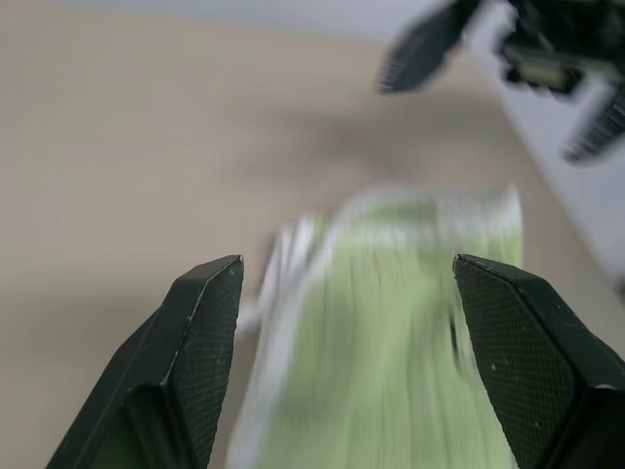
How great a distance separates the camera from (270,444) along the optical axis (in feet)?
0.568

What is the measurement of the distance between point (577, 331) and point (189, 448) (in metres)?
0.069

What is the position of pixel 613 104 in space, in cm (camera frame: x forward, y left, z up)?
(12.1, -9.6, 4.2)

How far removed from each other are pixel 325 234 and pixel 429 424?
131 millimetres

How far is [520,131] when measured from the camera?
390 mm

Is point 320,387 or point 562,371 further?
point 320,387

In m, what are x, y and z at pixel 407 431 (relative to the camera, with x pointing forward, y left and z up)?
(0.181, -0.045, -0.093)

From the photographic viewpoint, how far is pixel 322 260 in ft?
0.816

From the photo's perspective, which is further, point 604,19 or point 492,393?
point 604,19

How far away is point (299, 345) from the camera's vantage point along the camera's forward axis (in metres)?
0.207

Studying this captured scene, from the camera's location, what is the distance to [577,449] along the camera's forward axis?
6.0cm

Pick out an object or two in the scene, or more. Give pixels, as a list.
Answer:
- towel [410, 321]

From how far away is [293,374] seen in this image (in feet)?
0.641

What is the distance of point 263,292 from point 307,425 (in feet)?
0.263

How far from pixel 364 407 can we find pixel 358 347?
0.104 ft

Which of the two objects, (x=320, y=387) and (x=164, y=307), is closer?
(x=164, y=307)

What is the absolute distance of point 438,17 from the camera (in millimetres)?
174

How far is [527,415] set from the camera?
69mm
